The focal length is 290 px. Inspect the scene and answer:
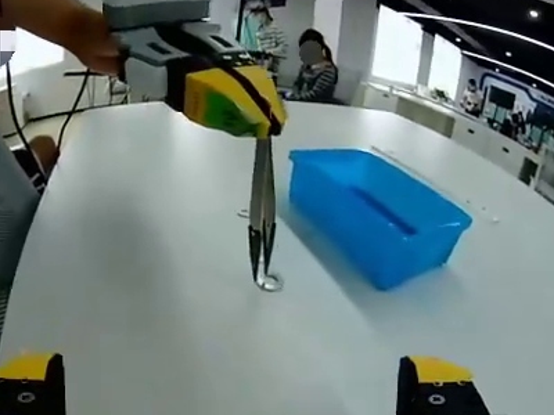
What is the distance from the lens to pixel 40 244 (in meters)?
0.19

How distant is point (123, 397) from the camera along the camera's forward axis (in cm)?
11.0

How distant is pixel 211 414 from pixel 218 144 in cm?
40.1

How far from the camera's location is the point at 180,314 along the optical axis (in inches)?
6.58

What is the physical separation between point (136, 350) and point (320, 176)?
20.6 cm

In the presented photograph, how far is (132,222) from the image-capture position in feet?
0.80

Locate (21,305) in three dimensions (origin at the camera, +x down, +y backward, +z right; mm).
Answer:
(65, -135, -173)

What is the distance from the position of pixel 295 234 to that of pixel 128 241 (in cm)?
14.8

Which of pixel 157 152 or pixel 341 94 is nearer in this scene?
pixel 157 152

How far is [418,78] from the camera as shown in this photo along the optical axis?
5.21 m

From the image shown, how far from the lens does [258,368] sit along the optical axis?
0.14 metres

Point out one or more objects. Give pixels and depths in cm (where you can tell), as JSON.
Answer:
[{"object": "table", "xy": [151, 349], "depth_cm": 14.1}, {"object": "tweezers", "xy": [261, 202]}, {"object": "washer", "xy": [270, 285], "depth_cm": 20.4}]

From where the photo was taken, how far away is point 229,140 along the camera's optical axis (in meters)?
0.48

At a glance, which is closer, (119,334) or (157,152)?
(119,334)

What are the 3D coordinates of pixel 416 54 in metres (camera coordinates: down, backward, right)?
(-3.138, -4.943, 2.953)

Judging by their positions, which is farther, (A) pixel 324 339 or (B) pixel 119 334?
(A) pixel 324 339

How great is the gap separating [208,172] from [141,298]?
0.21m

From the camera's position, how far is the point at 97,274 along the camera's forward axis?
180mm
